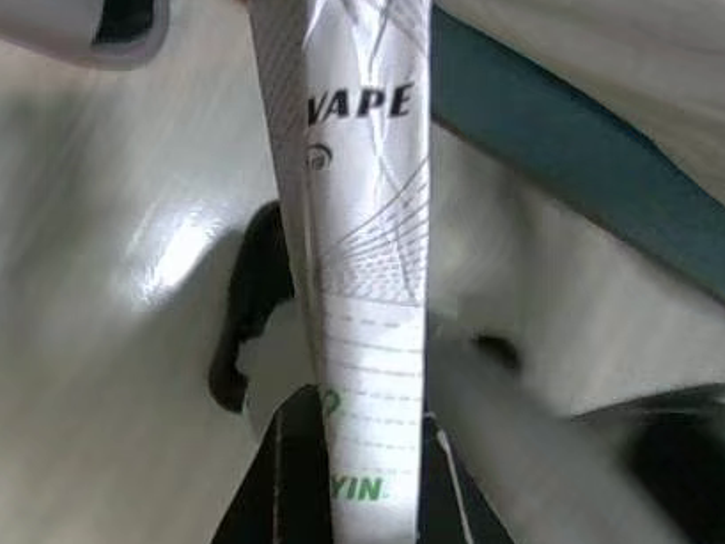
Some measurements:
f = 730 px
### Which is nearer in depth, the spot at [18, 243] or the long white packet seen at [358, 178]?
Looks like the long white packet seen at [358, 178].

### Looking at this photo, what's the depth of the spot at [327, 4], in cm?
Its depth is about 7.0 cm.

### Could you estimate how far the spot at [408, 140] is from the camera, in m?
The camera is 0.069 m from the spot at [408, 140].

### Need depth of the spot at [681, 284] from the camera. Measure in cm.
The camera is 74.1 cm from the spot at [681, 284].

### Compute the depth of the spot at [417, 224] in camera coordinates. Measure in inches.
2.7 in from the camera.

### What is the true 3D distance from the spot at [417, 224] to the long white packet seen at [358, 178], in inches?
Around 0.3 in, point to point.

